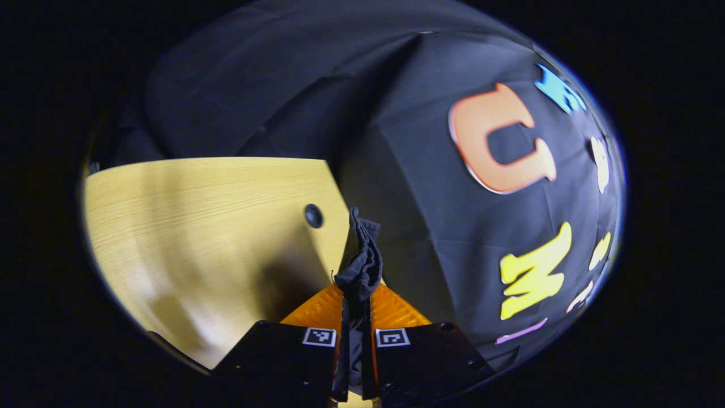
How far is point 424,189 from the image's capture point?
1.298 feet

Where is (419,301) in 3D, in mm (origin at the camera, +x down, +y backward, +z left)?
(330, -470, -183)

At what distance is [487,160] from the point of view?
13.18 inches

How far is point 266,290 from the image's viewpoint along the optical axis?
0.199 metres

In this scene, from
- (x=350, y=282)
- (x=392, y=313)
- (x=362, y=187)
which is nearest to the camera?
(x=392, y=313)

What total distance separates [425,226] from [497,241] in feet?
0.673

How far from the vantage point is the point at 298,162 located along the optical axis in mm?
409

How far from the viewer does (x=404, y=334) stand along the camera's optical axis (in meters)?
0.055

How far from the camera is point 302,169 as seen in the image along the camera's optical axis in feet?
1.349

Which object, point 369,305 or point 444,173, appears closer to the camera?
point 369,305

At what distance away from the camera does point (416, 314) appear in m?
0.078

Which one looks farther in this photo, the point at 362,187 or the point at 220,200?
the point at 362,187

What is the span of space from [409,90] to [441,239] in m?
0.420

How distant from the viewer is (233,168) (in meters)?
0.239

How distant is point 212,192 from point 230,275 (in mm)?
129

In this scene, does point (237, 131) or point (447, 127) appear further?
point (237, 131)

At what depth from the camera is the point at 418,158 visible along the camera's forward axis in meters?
0.382

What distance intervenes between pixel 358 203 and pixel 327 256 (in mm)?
185

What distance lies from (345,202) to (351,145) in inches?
6.89

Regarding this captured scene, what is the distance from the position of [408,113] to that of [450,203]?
25.9 cm

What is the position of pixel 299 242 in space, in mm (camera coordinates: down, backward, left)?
(69, -304, 107)

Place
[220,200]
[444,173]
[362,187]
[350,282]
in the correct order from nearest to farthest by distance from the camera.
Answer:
[350,282], [220,200], [444,173], [362,187]

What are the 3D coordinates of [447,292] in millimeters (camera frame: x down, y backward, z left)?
(277, -425, -250)
